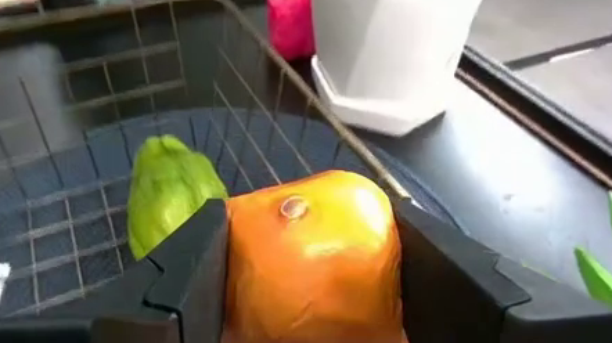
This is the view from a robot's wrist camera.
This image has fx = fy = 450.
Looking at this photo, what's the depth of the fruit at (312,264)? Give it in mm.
85

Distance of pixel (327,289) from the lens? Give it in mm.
84

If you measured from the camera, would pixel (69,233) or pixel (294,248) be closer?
pixel (294,248)

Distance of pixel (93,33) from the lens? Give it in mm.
485

